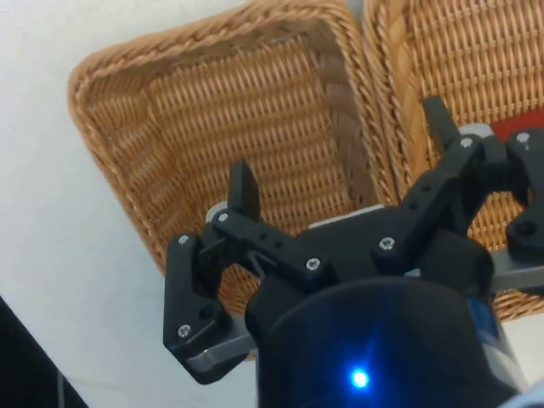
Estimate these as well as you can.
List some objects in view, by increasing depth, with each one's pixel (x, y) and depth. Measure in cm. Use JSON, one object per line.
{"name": "brown wicker basket", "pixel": [484, 59], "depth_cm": 36.0}
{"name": "red object", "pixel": [503, 129], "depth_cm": 38.4}
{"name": "brown wicker basket", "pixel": [281, 87], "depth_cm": 38.5}

